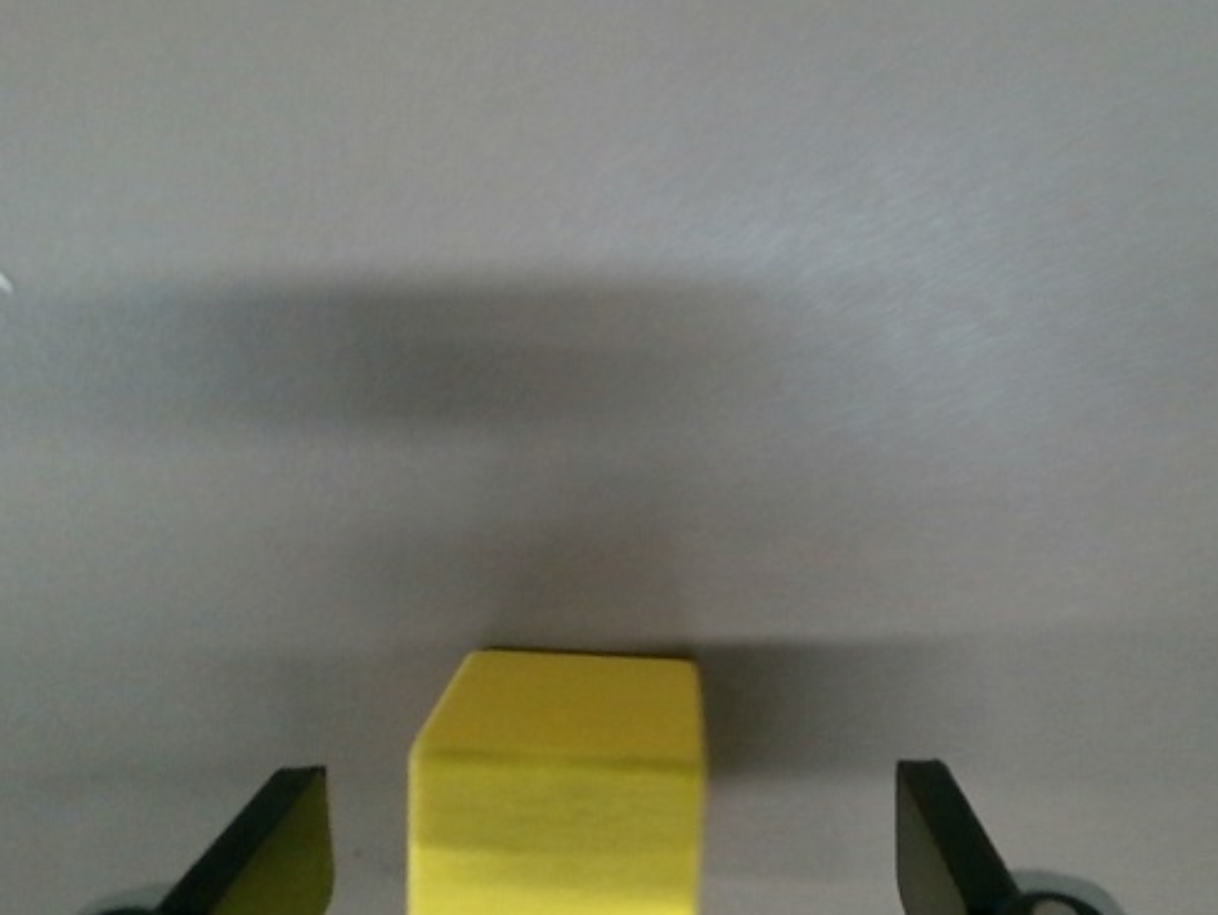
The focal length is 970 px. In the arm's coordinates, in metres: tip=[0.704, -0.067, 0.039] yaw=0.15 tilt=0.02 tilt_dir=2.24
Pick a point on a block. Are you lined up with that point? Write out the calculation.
Block: at (560, 839)
Where the gripper would land: (613, 781)
Error right in the image ≈ -0.009 m
Error up in the image ≈ -0.009 m
Image right, in the arm's axes = (cos(yaw), sin(yaw)) = (cos(0.15), sin(0.15)) = (0.989, 0.149)
Image up, in the arm's axes = (-sin(yaw), cos(yaw)) = (-0.149, 0.989)
Move = error right · image right + error up · image up = -0.009 · (0.989, 0.149) + (-0.009) · (-0.149, 0.989) = (-0.008, -0.010) m
Target = tip + move = (0.704, -0.067) + (-0.008, -0.010) = (0.696, -0.077) m
Distance to move = √((-0.008)² + (-0.010)²) = 0.013 m
Lined up (within 0.02 m)? 0.013 < 0.02, so yes
